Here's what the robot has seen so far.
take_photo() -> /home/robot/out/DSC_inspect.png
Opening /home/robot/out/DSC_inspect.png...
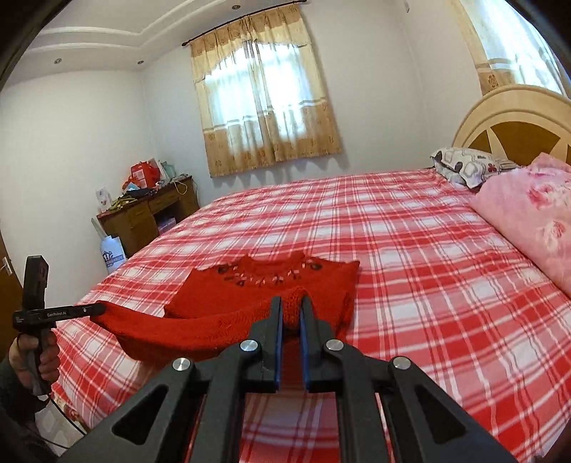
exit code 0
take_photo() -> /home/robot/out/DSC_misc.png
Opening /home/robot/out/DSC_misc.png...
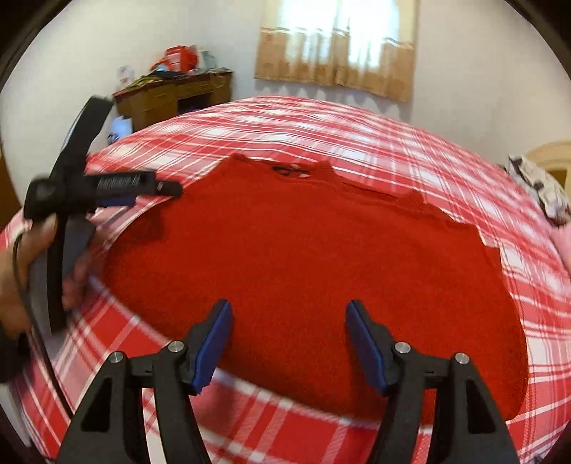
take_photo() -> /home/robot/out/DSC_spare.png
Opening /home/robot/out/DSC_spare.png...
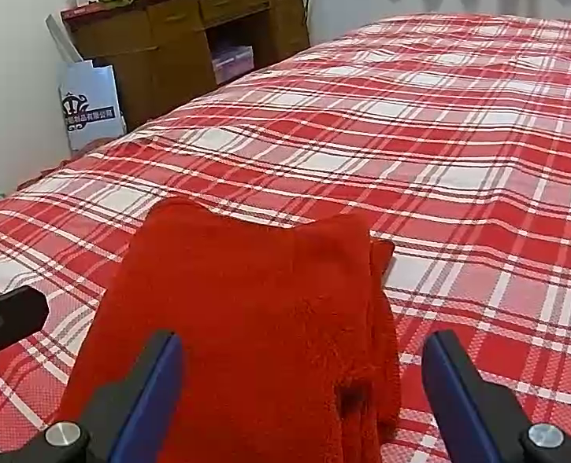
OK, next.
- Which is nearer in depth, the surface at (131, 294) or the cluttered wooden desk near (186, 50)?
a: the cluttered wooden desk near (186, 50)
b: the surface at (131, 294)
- b
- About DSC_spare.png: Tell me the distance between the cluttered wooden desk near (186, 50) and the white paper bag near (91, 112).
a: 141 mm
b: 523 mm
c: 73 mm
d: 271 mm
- b
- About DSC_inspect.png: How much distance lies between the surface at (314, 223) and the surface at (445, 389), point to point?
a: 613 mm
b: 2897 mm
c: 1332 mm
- a
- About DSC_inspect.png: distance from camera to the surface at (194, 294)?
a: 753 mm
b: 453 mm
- b
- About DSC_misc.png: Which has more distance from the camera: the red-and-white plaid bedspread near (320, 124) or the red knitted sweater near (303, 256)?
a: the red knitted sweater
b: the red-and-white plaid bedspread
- b
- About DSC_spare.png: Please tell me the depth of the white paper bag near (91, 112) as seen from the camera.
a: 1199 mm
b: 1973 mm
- b
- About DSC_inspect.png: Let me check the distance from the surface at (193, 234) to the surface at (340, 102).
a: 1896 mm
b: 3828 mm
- a
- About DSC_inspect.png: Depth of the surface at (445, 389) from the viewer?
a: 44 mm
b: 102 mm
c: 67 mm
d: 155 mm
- d
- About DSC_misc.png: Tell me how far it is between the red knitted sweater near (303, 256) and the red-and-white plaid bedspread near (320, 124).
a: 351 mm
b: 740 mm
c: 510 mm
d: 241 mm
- c
